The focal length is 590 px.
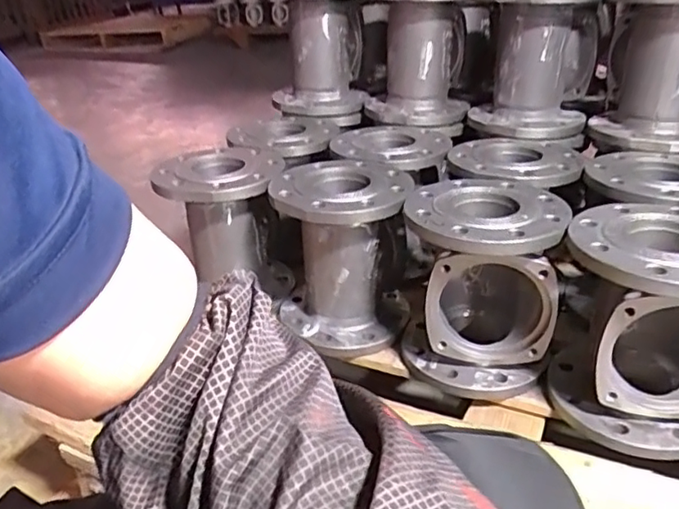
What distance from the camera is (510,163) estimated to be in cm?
84.8

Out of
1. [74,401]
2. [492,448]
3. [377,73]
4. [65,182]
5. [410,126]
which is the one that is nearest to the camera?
[65,182]

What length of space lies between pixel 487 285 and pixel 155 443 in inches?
25.53

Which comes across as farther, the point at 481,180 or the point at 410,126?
the point at 410,126

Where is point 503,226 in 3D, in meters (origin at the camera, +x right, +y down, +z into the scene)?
(0.183, -0.032, 0.662)

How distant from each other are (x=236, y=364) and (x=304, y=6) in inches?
36.48

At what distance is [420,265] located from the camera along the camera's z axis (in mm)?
1009

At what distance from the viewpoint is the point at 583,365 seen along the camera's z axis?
73.3cm

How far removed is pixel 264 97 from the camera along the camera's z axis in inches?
102.97

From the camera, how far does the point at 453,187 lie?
78.3 centimetres

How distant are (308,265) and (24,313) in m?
0.66

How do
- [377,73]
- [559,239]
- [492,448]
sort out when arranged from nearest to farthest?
[492,448] → [559,239] → [377,73]

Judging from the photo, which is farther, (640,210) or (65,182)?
(640,210)

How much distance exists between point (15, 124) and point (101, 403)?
10.5 cm

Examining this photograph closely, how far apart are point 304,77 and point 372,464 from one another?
992mm

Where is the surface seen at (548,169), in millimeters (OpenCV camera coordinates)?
(289, -117, 818)

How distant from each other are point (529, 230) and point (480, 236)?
5.7cm

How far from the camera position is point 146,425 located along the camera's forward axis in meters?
0.23

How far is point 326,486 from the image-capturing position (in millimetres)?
215

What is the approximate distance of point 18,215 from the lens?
0.18m

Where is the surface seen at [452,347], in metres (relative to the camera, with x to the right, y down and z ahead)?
(0.144, 0.118, 0.753)

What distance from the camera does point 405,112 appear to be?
104.9cm

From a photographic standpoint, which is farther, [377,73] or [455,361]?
[377,73]
